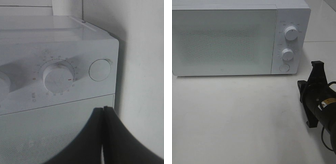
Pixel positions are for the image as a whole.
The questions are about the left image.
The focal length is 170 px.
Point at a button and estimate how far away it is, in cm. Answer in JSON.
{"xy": [99, 70], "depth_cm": 25.4}
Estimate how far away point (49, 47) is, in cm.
21.5
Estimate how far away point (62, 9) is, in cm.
71.1
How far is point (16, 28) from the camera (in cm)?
28.2
